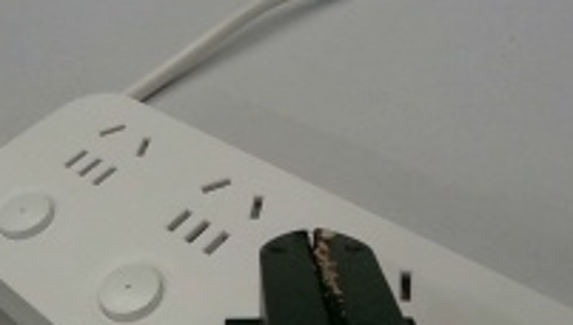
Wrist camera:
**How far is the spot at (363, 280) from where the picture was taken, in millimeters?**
85 mm

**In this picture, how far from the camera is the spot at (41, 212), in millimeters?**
154 mm

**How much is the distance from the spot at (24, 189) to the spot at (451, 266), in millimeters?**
112 mm

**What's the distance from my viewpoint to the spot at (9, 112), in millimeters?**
243 mm

